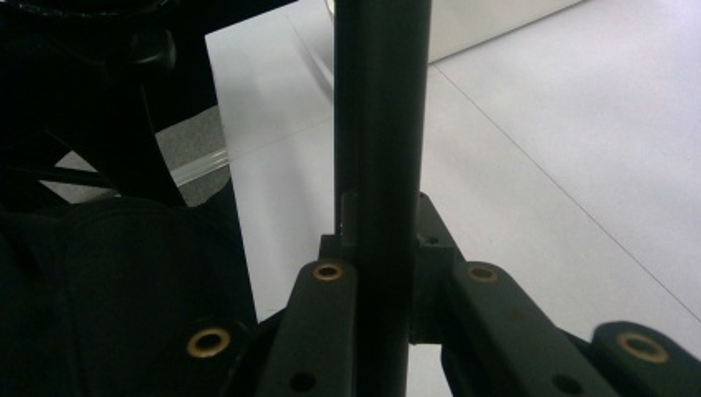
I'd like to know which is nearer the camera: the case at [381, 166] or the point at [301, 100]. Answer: the case at [381, 166]
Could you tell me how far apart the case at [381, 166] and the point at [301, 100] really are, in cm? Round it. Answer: 29 centimetres
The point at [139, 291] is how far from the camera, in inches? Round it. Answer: 9 inches
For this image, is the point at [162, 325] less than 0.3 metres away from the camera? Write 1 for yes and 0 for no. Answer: 1
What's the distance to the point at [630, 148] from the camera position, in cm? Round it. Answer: 23 centimetres
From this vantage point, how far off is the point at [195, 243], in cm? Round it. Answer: 27 centimetres
